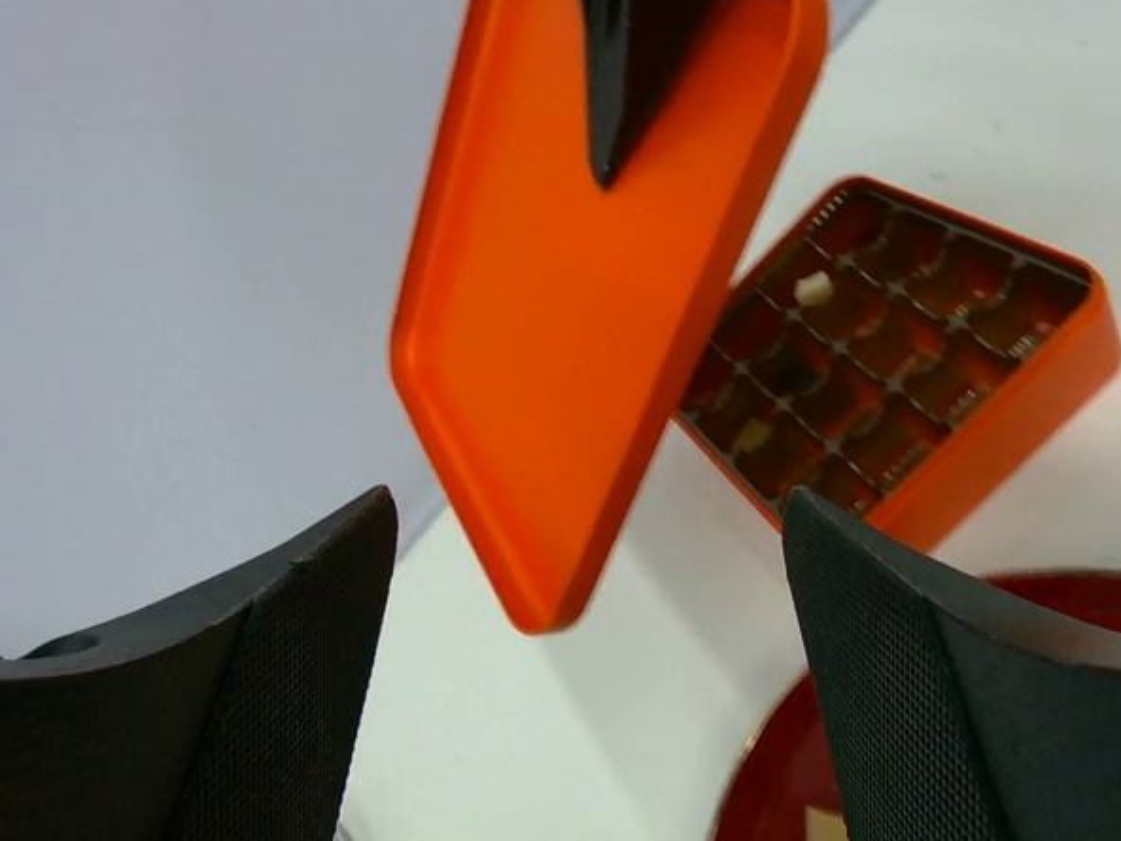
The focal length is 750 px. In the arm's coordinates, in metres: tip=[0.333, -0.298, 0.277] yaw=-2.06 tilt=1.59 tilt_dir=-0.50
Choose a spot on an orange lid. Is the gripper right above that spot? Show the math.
Orange lid: at (560, 301)
Going straight down, the gripper lands at: (973, 787)
Error right in the picture ≈ -0.025 m
Error up in the picture ≈ 0.101 m
Picture right, in the arm's axes = (cos(yaw), sin(yaw)) = (cos(-2.06), sin(-2.06)) = (-0.470, -0.883)
Picture up, in the arm's axes = (-sin(yaw), cos(yaw)) = (0.883, -0.470)
Move = error right × picture right + error up × picture up = -0.025 × (-0.470, -0.883) + 0.101 × (0.883, -0.470) = (0.101, -0.025) m
Goal = tip + move = (0.333, -0.298) + (0.101, -0.025) = (0.434, -0.323) m
Distance to move = √(0.101² + (-0.025)²) = 0.104 m
Lined up (within 0.02 m)? 0.104 ≥ 0.02, so no
